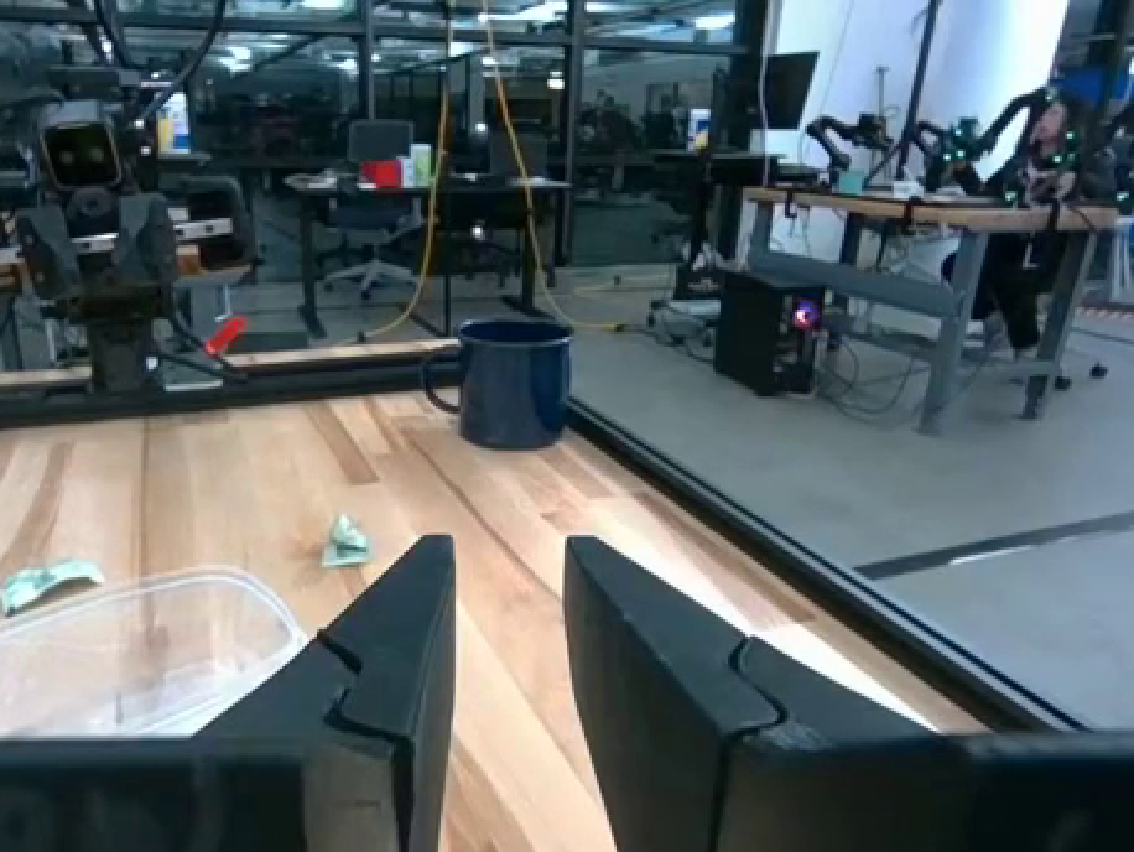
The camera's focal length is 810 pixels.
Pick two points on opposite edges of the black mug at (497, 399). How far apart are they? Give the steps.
True span ~ 10.9 cm
Edge pixels: (497, 320), (497, 447)
Span in pixels = 447 - 320 = 127 px
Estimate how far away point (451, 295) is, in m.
4.150
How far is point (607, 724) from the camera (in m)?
0.088
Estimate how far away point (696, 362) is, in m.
3.587
